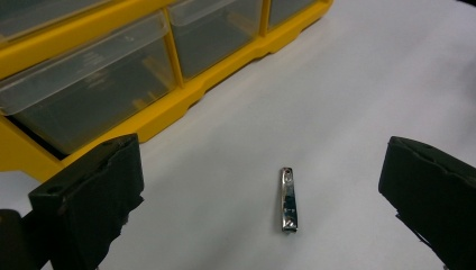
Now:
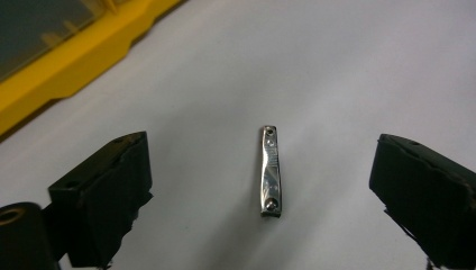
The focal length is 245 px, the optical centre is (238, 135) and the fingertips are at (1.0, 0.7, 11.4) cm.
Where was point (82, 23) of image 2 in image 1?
[161, 94]
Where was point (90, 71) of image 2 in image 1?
[160, 125]
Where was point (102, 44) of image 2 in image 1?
[172, 108]
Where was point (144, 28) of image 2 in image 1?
[198, 97]
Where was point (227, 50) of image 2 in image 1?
[255, 113]
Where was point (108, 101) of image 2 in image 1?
[170, 146]
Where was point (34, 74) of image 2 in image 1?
[126, 127]
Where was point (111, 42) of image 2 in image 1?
[177, 106]
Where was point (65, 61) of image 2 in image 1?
[147, 118]
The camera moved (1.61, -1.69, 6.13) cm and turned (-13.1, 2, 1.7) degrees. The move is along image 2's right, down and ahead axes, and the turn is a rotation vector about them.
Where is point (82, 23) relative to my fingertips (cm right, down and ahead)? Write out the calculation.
Match in image 1: (161, 94)
Lens distortion: small
With the camera's turn undone = (161, 94) rotated by (13.1, -2, -1.7) degrees = (144, 35)
Disparity in x = 144 - 82 = 62 px
Pixels from centre = 144 - 238 = -94 px
Depth = (focal length * move right - pixels from centre * move ahead) / disparity = (245 * 1.61 - (-94) * 6.13) / 62 = (394.45 - (-576.22)) / 62 = 970.67 / 62 = 15.7 cm
Right of the camera = (x - centre x) * depth / focal length = (82 - 238) * 15.7 / 245 = -10.0 cm
Down from the camera = (y - centre y) * depth / focal length = (23 - 135) * 15.7 / 245 = -7.2 cm
Offset = (right, down, depth) - fingertips = (-10.0, -7.2, 15.7) - (1.0, 0.7, 11.4) = (-11.0, -7.9, 4.3) cm
Between the fingers? no
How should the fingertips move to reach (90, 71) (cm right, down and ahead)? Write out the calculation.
Match in image 1: (160, 125)
Lens distortion: small
With the camera's turn undone = (160, 125) rotated by (13.1, -2, -1.7) degrees = (146, 69)
Disparity in x = 146 - 90 = 56 px
Pixels from centre = 146 - 238 = -92 px
Depth = (focal length * move right - pixels from centre * move ahead) / disparity = (245 * 1.61 - (-92) * 6.13) / 56 = (394.45 - (-563.96)) / 56 = 958.41 / 56 = 17.1 cm
Right of the camera = (x - centre x) * depth / focal length = (90 - 238) * 17.1 / 245 = -10.3 cm
Down from the camera = (y - centre y) * depth / focal length = (71 - 135) * 17.1 / 245 = -4.5 cm
Offset = (right, down, depth) - fingertips = (-10.3, -4.5, 17.1) - (1.0, 0.7, 11.4) = (-11.3, -5.2, 5.7) cm
Between the fingers? no
